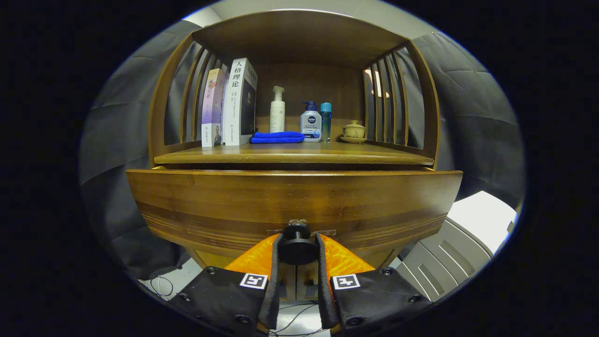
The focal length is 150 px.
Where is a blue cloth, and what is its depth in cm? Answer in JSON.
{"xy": [277, 137], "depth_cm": 36.6}
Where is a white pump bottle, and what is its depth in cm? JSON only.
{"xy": [277, 104], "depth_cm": 39.0}
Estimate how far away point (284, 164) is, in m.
0.208
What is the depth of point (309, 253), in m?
0.110
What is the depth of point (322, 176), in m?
0.133
